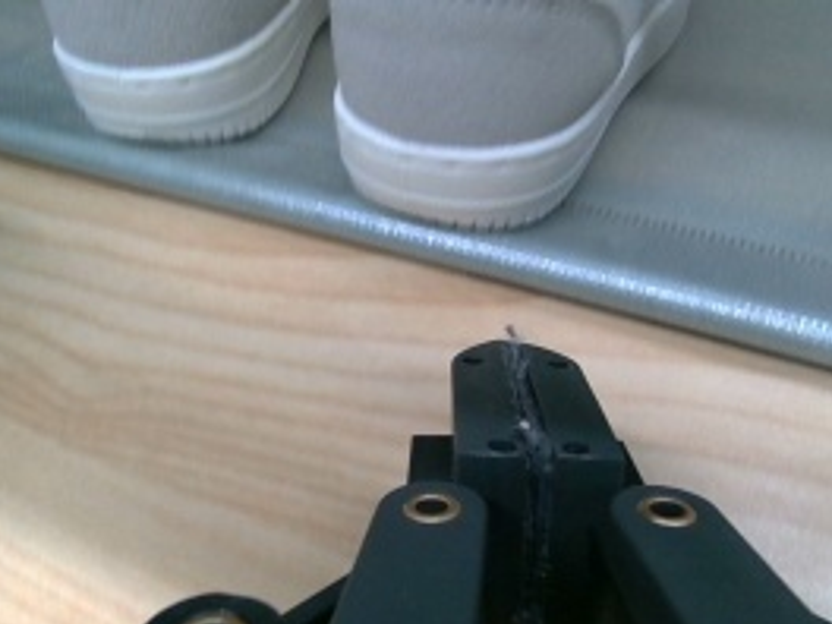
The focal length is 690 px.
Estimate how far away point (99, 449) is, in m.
0.141
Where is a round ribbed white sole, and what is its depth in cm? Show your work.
Position in the image: (200, 102)
Edges: (79, 101), (300, 62)
Apparent span = √((300 − 79)² + (101 − 62)²) = 224 px
True span ≈ 5.8 cm
Depth = focal length × true span / apparent span = 690 × 5.8 / 224 = 17.9 cm
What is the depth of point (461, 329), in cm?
15.2
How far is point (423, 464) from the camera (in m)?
0.089
